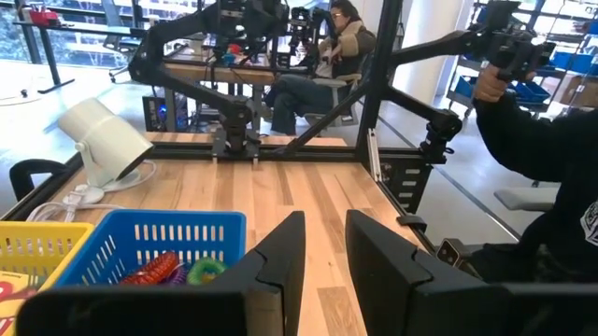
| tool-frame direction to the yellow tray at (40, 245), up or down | down |
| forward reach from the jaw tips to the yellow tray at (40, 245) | 3.9 inches |
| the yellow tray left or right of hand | left |
